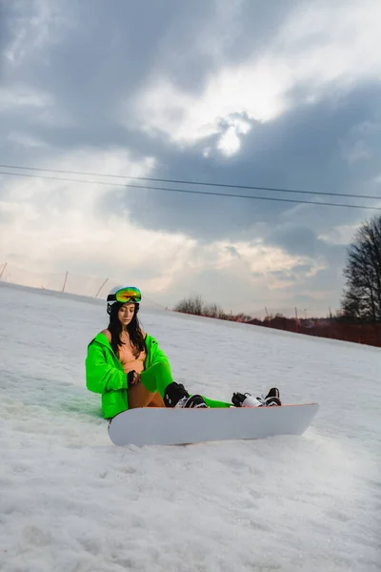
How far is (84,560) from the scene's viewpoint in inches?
82.4

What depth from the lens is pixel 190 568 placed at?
2.14 metres

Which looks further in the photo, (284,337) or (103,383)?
(284,337)

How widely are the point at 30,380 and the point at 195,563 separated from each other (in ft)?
13.1

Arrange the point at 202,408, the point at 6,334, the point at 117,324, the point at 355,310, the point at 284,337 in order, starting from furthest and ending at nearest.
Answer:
1. the point at 355,310
2. the point at 284,337
3. the point at 6,334
4. the point at 117,324
5. the point at 202,408

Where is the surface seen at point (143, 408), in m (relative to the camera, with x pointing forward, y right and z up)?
(3.47, -0.35, -0.90)

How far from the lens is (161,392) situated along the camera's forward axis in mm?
3812

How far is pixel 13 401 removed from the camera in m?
4.68

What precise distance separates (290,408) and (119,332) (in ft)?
5.38

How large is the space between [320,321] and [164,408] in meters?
19.9

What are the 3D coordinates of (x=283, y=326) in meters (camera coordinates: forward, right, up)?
(22.62, 4.46, -1.95)

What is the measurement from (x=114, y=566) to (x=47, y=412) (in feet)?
8.56

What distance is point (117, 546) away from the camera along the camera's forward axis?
2232mm

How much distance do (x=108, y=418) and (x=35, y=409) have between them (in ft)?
2.62

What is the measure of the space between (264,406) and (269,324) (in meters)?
19.5

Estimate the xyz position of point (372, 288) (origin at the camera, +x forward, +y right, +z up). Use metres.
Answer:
(27.41, 10.62, -0.14)

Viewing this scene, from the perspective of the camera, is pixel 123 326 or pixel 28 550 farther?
pixel 123 326

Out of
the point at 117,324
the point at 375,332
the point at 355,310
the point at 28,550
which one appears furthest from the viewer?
the point at 355,310

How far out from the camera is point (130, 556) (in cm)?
216

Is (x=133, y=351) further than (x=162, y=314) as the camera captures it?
No

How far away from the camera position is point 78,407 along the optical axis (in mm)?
4824

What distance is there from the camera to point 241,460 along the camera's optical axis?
3.51 m

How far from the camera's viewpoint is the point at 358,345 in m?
16.9
